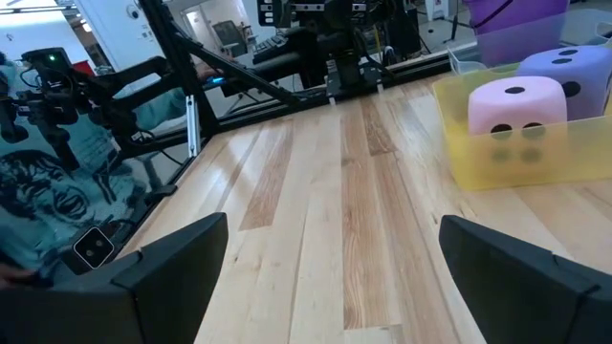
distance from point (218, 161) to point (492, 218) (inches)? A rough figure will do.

Approximately 19in.

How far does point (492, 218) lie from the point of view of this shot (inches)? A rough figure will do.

About 11in.

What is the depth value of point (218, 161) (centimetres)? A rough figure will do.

The camera is 61cm from point (218, 161).

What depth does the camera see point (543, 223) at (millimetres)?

Looks like 265mm.

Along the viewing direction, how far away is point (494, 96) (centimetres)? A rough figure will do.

That's 31cm.

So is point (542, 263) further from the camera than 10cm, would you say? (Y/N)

N

